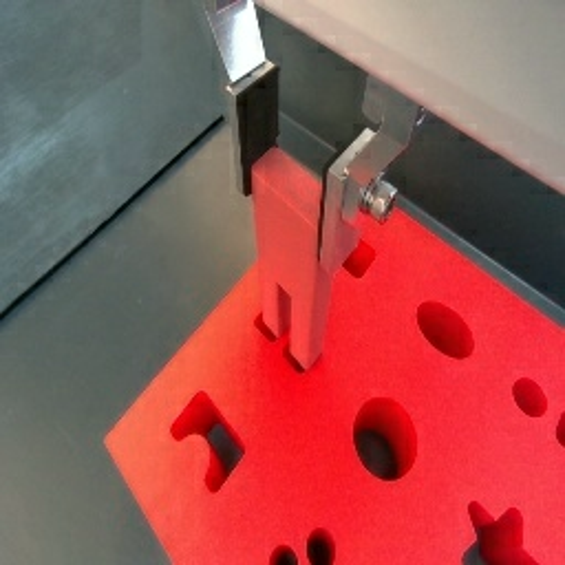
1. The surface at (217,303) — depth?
Around 29.5 cm.
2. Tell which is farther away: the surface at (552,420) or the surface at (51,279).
The surface at (51,279) is farther.
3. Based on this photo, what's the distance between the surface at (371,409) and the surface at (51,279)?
29.3 cm or so.
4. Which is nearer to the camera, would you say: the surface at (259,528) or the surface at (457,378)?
The surface at (259,528).
